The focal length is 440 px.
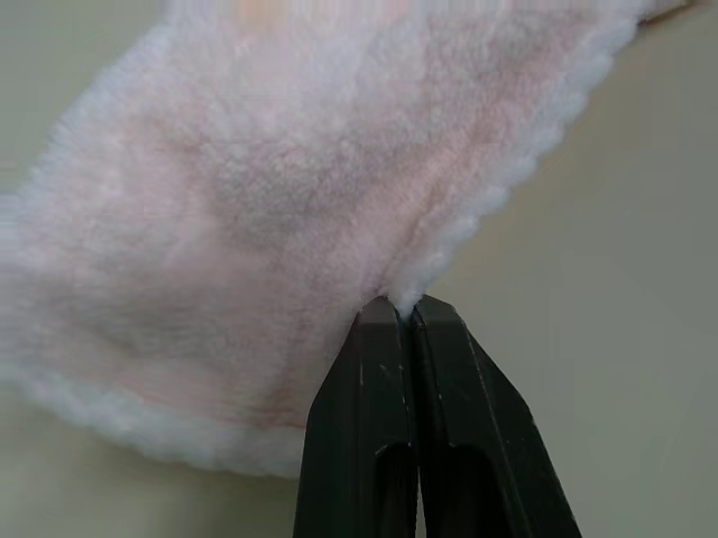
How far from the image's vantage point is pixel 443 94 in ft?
0.281

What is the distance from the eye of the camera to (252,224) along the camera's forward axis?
3.43 inches

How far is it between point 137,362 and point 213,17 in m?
0.070

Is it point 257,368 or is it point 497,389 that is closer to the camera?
point 497,389

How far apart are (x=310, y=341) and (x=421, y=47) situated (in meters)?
0.061

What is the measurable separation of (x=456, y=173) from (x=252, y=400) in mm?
62

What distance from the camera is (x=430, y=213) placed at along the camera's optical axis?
8.9 cm

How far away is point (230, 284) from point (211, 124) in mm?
31

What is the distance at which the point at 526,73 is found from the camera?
8.5 centimetres

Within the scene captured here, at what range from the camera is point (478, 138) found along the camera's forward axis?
0.286 feet

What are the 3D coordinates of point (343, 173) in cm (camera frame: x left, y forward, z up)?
(0.3, 8.7, 1.9)

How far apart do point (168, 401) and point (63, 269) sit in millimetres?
34

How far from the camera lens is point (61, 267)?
0.285 feet

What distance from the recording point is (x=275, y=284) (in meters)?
0.091

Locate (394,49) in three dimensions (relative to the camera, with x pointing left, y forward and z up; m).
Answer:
(-0.007, 0.082, 0.042)

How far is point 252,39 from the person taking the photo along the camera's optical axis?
8.1 cm

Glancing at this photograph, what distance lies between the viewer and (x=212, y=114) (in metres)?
0.082

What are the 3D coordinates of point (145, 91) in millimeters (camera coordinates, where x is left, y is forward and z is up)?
(41, 85, 35)

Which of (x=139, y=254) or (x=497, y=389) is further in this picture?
(x=139, y=254)

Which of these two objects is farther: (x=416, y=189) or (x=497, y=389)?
(x=416, y=189)
